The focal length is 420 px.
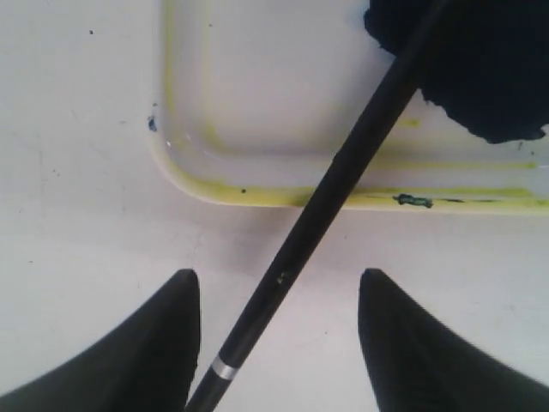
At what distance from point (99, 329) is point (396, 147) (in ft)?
0.469

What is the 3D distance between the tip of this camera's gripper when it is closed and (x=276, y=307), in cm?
3.6

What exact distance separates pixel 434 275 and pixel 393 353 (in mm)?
82

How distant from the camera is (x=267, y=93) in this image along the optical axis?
6.53 inches

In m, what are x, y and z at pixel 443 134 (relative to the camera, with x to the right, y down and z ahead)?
(0.064, -0.019, 0.159)

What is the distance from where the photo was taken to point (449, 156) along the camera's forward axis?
15.9cm

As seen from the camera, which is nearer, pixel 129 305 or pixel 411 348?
pixel 411 348

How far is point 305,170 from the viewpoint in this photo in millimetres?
163

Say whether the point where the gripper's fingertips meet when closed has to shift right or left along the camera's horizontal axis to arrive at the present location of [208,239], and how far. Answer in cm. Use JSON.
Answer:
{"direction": "left", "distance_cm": 2.8}

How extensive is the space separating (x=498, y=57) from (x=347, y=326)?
4.56 inches

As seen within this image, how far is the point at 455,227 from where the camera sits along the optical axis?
162 mm

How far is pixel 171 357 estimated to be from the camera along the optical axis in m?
0.093

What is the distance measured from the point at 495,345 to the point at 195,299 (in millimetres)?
121

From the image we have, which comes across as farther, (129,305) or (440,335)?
(129,305)

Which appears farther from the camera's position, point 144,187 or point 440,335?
point 144,187

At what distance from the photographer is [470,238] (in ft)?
0.530

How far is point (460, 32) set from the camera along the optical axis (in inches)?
6.14

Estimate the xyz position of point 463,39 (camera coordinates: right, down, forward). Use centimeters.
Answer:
(6.9, -5.4, 15.6)

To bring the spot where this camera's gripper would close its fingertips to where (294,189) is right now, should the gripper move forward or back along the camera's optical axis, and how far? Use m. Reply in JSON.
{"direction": "forward", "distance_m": 0.039}

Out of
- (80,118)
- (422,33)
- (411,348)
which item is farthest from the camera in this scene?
(80,118)

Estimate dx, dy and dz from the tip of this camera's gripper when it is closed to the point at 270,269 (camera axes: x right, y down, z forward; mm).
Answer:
(-3, -1, 36)

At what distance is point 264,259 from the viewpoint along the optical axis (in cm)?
17.0

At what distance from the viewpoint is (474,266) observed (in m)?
0.162

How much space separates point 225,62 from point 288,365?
12.4 cm

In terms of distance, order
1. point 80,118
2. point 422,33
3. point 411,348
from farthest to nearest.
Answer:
point 80,118 → point 422,33 → point 411,348

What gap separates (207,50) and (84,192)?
0.257 feet

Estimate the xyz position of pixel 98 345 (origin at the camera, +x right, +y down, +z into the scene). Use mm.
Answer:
(-33, 30, 80)
